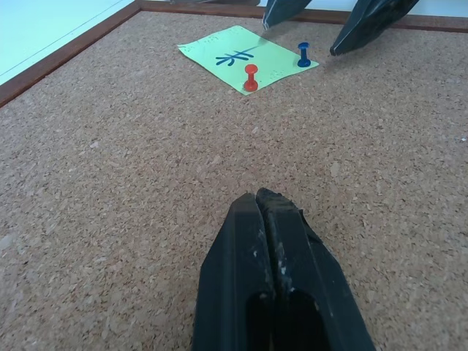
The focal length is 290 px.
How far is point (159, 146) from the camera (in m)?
0.131
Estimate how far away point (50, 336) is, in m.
0.083
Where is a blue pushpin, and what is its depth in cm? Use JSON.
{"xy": [304, 62], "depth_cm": 16.9}
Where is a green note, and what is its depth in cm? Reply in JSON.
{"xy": [224, 51], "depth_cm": 18.7}
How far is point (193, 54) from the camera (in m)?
0.188
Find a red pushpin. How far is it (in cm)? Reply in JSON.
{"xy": [251, 85], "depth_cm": 15.7}
